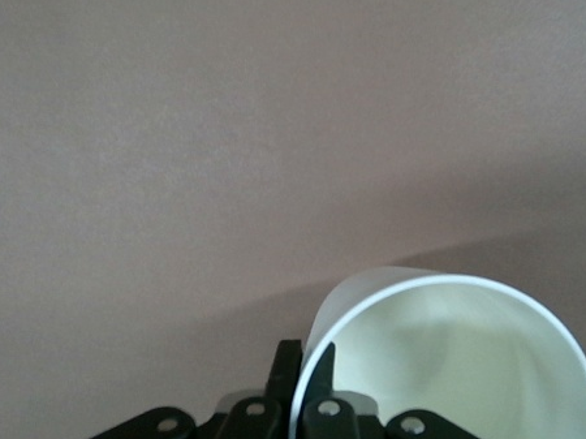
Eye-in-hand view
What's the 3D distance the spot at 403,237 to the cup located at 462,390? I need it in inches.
2.9
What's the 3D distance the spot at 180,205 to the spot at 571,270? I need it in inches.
7.3
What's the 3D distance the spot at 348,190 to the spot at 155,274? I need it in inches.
3.9
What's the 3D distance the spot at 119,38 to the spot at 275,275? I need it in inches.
5.2
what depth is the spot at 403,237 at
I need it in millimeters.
233
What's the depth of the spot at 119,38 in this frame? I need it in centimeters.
23.8
